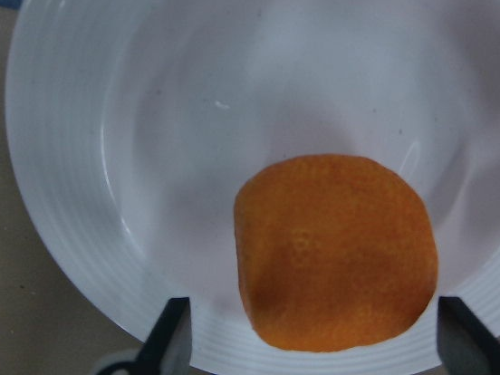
The real width of the orange is roughly 6.5 centimetres.
The actual distance between the orange at (339, 261) and the plate at (176, 67) is close to 8.9 centimetres.
